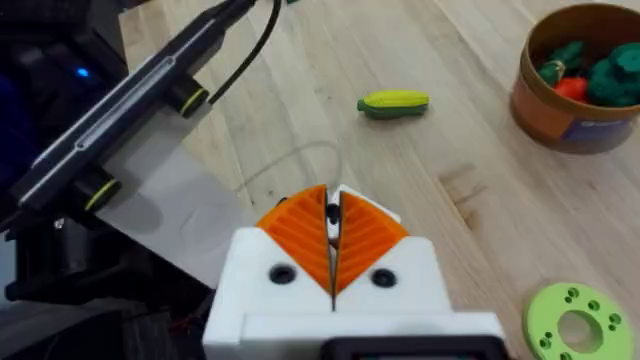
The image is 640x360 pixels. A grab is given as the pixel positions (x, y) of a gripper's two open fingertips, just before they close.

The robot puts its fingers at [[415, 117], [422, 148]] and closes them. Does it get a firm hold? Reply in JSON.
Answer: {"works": false, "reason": "misses"}

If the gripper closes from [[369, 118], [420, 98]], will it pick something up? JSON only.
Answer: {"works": false, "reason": "too_narrow"}

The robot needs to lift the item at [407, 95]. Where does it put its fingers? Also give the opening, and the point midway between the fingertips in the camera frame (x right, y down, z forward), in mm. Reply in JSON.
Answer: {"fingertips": [[389, 87], [400, 131]], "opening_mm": 73, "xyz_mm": [95, -90, 494]}

